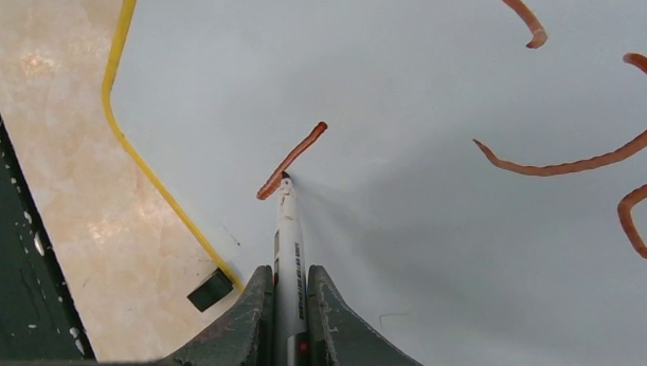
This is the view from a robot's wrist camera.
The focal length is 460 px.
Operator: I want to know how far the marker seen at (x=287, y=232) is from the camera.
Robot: 15.6 cm or so.
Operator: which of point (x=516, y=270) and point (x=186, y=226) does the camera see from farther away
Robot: Point (x=186, y=226) lies farther out.
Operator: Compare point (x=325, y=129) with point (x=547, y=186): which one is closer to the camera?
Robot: Closer: point (x=547, y=186)
